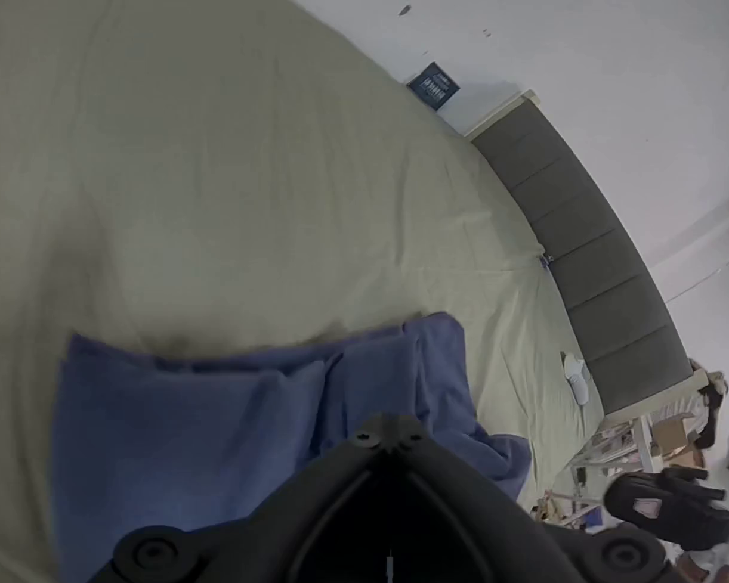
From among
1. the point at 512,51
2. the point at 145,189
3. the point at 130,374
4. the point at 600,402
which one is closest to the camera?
the point at 130,374

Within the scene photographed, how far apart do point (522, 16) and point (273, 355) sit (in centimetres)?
127.4

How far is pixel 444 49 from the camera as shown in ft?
3.065

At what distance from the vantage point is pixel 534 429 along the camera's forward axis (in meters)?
0.453

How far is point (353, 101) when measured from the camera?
396 millimetres

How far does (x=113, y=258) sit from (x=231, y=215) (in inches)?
3.27

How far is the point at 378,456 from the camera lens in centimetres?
8.5

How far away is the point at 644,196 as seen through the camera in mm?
1389

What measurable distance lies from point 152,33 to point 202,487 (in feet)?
1.030

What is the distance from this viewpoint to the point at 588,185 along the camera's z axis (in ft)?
2.808

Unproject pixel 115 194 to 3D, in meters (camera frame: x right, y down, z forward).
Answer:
(-0.136, -0.050, 0.148)

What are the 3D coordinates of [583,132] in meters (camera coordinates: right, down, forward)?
(1.037, -0.753, 1.272)

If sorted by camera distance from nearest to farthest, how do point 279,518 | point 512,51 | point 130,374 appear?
1. point 279,518
2. point 130,374
3. point 512,51

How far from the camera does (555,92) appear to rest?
1.103 m

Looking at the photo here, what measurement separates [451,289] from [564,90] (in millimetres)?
1306

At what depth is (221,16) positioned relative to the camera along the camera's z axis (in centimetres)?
25.3

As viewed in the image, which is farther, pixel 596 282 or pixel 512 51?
pixel 512 51

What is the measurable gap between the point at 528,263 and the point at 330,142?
61.2cm

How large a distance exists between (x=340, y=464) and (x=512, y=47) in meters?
1.355

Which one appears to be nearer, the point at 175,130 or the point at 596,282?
the point at 175,130

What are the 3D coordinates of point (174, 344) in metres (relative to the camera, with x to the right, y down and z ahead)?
(-0.095, 0.028, 0.153)

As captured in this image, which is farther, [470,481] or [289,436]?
[289,436]

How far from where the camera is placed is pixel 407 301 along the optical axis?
323 mm
